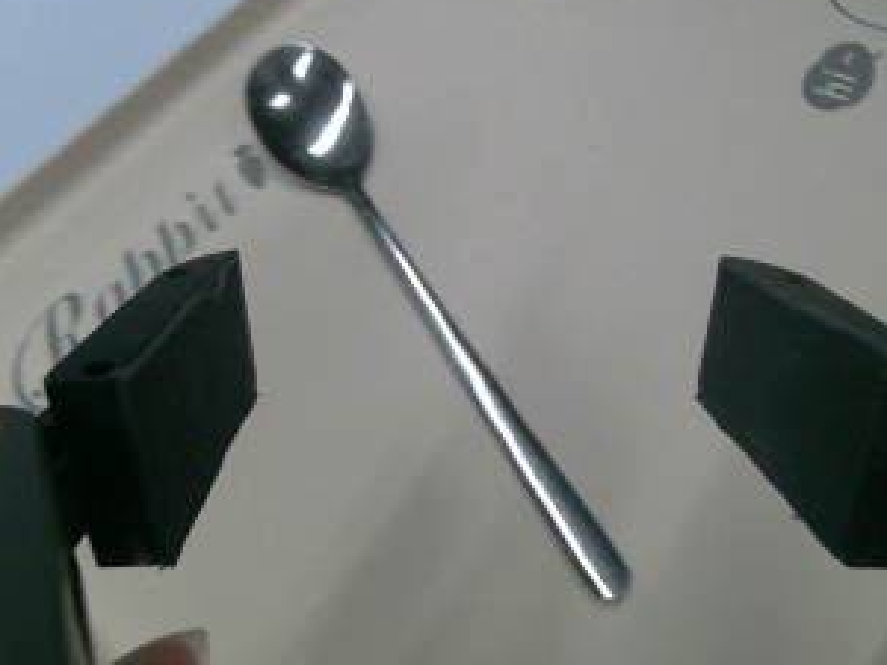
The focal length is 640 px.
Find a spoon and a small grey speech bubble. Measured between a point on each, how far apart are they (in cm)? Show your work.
Spoon: at (306, 107), depth ≈ 20.2 cm
Small grey speech bubble: at (841, 75), depth ≈ 20.5 cm
Gap in the image plane ≈ 17.2 cm
Depth gap = 20.5 - 20.2 = 0.3 cm
Straight-line distance = √(gap in the image plane² + depth gap²) = √(17.2² + 0.3²) = 17.2 cm
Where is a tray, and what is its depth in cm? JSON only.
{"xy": [657, 113], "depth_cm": 20.4}
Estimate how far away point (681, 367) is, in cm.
16.7
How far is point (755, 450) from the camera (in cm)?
9.2
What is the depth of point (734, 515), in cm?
15.0
